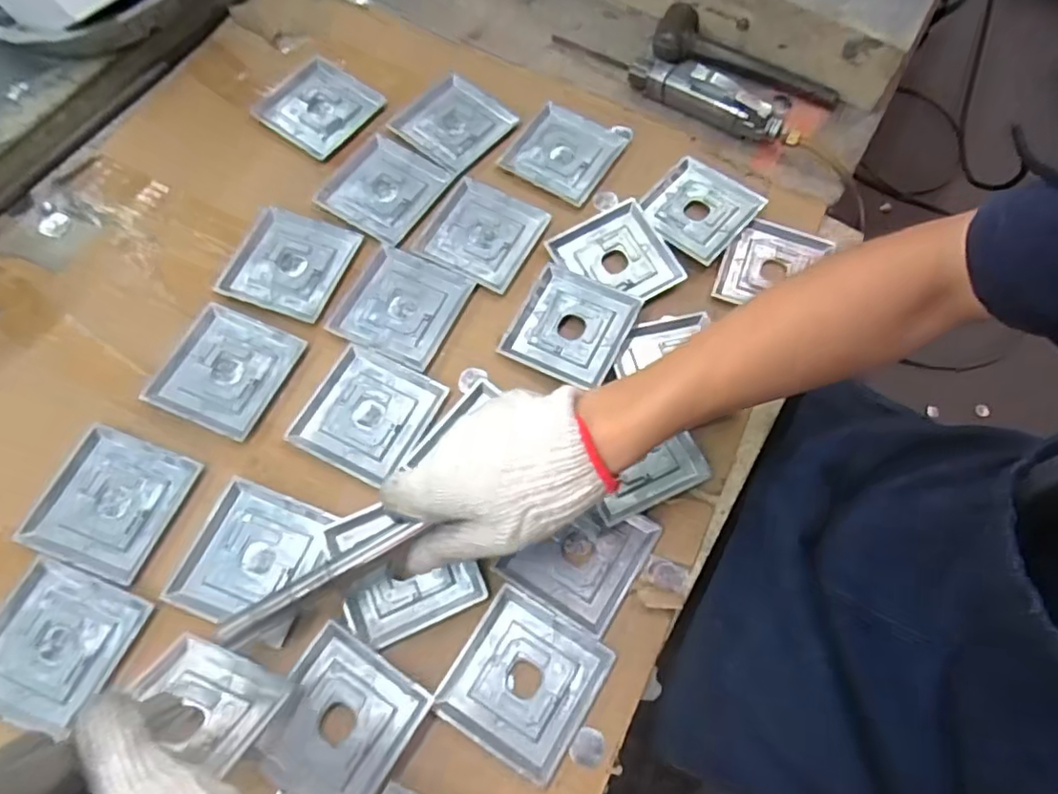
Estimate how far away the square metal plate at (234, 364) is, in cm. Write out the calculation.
Edges: (259, 320), (190, 422)
Actual size ≈ 9.6 cm
Apparent size = √((259 − 190)² + (422 − 320)²) = 123 px
Focal length ≈ 630 px
Distance from the camera = focal length × actual size / apparent size = 630 × 9.6 / 123 = 49.2 cm
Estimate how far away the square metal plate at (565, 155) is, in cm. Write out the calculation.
Edges: (525, 128), (608, 172)
Actual size ≈ 8.7 cm
Apparent size = √((608 − 525)² + (172 − 128)²) = 94 px
Distance from the camera = focal length × actual size / apparent size = 630 × 8.7 / 94 = 58.3 cm
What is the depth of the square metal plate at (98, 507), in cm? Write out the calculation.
Edges: (148, 442), (70, 565)
Actual size ≈ 10.3 cm
Apparent size = √((148 − 70)² + (565 − 442)²) = 146 px
Distance from the camera = focal length × actual size / apparent size = 630 × 10.3 / 146 = 44.4 cm
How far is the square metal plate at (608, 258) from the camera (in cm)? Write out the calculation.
Edges: (588, 219), (645, 304)
Actual size ≈ 8.7 cm
Apparent size = √((645 − 588)² + (304 − 219)²) = 102 px
Distance from the camera = focal length × actual size / apparent size = 630 × 8.7 / 102 = 53.7 cm
